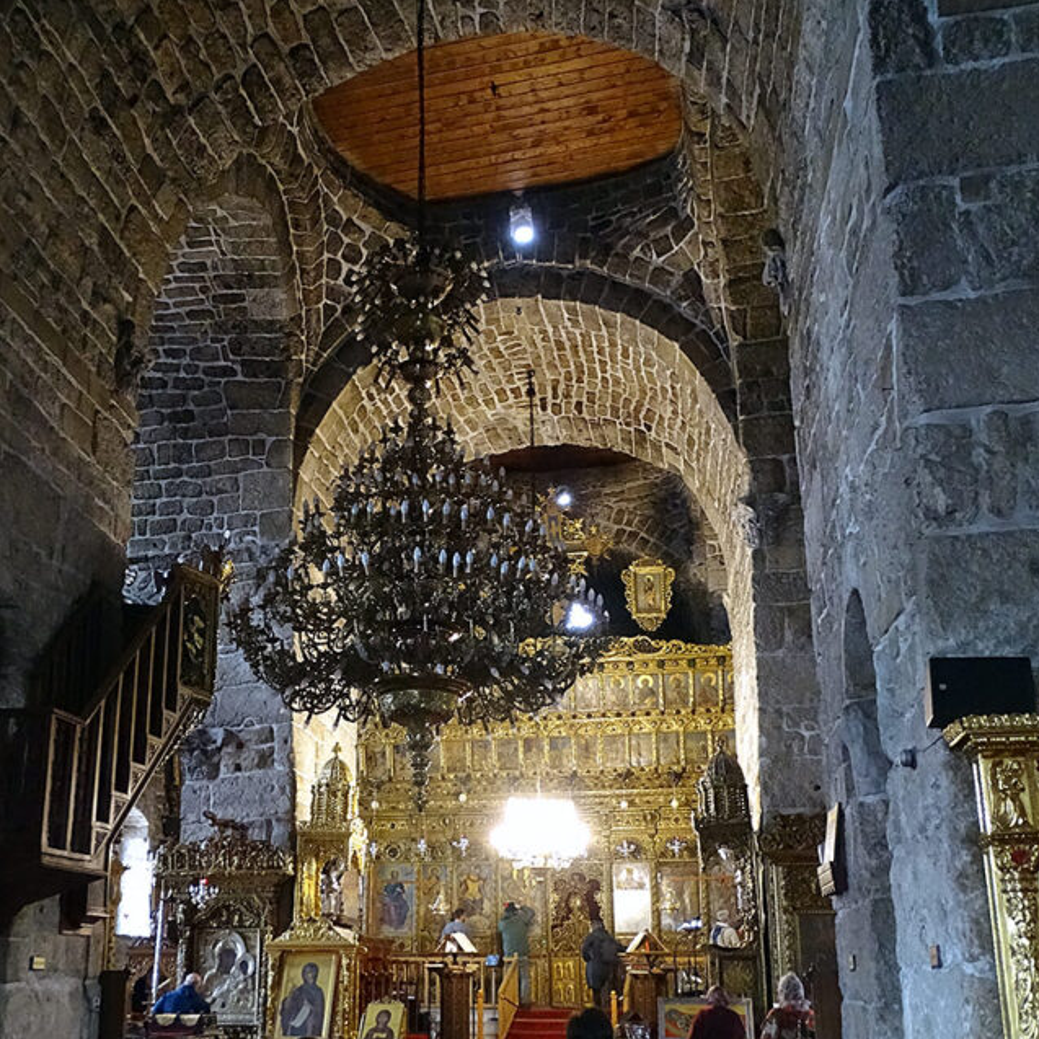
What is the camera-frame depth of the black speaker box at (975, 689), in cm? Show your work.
Opposite edges: (927, 695), (1037, 695)
Real size parallel to the image plane ≈ 37.9 cm
Size in the image = 1037 - 927 = 110 px
Focal length ≈ 1140 px
Depth = focal length × real size / size in the image = 1140 × 37.9 / 110 = 392.8 cm
